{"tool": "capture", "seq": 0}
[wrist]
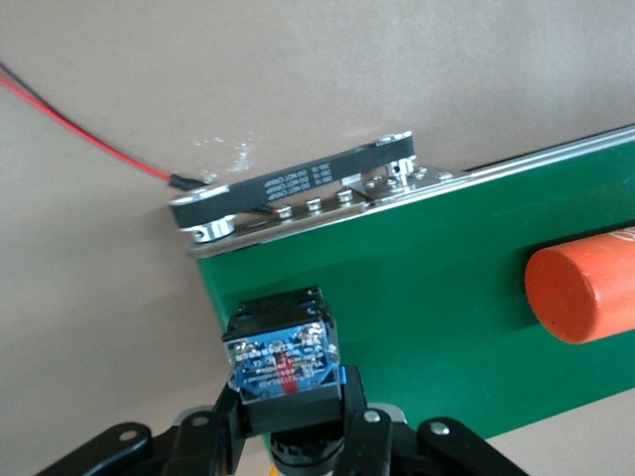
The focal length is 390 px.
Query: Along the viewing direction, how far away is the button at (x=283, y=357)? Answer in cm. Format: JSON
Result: {"estimate_cm": 12.5}
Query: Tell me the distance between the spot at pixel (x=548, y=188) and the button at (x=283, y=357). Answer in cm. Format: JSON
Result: {"estimate_cm": 15.0}
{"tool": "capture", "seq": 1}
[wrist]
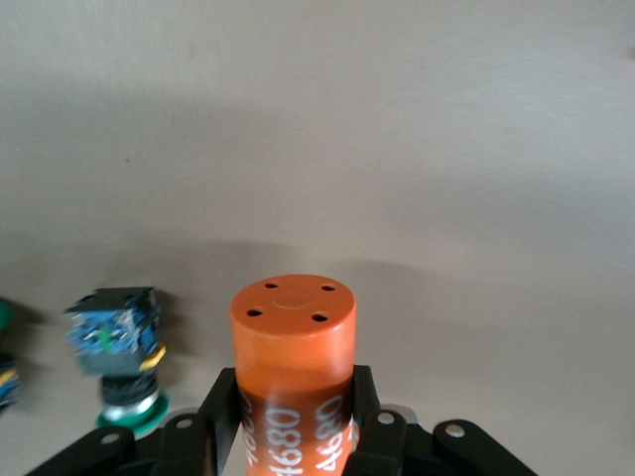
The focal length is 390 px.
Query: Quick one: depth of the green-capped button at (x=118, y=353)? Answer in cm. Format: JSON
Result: {"estimate_cm": 20.1}
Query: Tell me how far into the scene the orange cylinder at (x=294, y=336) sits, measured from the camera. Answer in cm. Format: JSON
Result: {"estimate_cm": 11.7}
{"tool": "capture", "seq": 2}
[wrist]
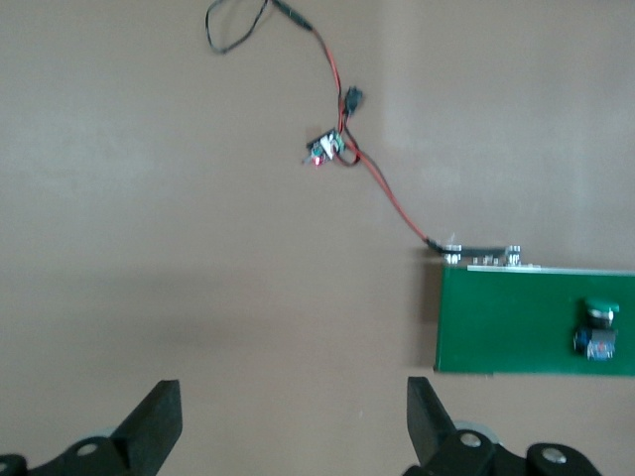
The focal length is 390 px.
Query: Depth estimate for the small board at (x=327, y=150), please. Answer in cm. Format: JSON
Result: {"estimate_cm": 56.2}
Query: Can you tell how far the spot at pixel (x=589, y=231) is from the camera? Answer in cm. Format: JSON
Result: {"estimate_cm": 59.1}
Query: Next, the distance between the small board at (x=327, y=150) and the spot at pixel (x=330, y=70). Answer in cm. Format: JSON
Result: {"estimate_cm": 11.7}
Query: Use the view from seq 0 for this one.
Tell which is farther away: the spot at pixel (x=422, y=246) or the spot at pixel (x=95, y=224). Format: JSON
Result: {"estimate": "spot at pixel (x=95, y=224)"}
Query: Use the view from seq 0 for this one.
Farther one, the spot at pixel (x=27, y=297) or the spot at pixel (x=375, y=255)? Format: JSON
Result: {"estimate": "spot at pixel (x=27, y=297)"}
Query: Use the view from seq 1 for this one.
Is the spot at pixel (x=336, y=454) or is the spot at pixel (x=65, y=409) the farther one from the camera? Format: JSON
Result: {"estimate": "spot at pixel (x=65, y=409)"}
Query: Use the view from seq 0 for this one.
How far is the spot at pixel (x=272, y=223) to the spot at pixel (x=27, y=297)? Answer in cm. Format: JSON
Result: {"estimate_cm": 16.5}
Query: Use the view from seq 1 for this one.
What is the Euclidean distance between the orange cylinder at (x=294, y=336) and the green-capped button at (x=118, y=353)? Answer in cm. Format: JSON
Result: {"estimate_cm": 13.3}
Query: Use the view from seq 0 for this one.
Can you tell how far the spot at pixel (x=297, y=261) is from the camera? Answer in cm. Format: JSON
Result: {"estimate_cm": 17.4}
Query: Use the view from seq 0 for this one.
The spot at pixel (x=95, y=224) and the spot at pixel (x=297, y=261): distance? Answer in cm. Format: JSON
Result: {"estimate_cm": 12.9}
